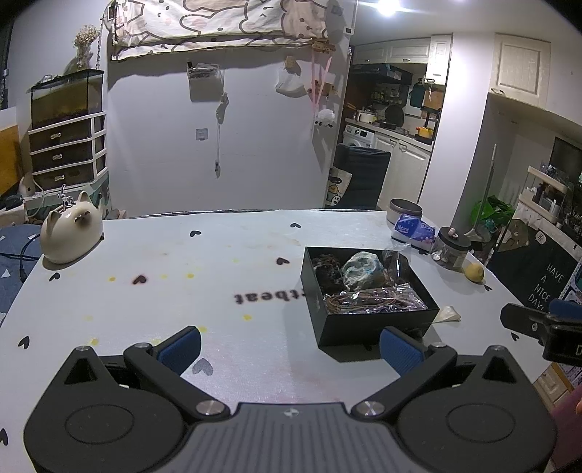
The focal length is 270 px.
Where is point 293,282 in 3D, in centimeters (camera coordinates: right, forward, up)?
(0.6, 51.6, -3.1)

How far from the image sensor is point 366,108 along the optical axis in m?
3.01

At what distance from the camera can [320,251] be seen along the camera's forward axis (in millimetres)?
499

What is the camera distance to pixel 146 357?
3.17 inches

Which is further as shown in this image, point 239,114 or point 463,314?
point 239,114

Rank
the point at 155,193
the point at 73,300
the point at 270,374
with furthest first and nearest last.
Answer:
the point at 155,193 > the point at 73,300 > the point at 270,374

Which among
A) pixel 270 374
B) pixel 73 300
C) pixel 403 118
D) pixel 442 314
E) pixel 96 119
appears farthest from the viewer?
pixel 403 118

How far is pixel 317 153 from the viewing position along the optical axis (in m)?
1.31

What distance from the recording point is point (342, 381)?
0.35 meters

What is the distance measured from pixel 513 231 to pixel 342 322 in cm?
173.2

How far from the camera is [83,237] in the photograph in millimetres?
474

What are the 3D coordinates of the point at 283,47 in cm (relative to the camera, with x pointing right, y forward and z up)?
(-2.9, 93.2, 98.2)

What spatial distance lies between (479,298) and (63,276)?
3.098 ft

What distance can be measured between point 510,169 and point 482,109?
0.63 metres

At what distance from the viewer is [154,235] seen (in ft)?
1.93

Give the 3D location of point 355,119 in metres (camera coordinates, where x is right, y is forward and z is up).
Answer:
(0.788, 2.876, 1.769)

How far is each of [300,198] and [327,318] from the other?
3.819 feet

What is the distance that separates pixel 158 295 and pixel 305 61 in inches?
46.49

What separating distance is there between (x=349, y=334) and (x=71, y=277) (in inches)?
21.53

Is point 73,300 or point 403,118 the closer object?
point 73,300

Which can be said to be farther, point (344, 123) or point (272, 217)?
point (344, 123)

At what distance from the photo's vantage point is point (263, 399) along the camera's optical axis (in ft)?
1.02

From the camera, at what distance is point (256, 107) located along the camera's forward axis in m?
1.09
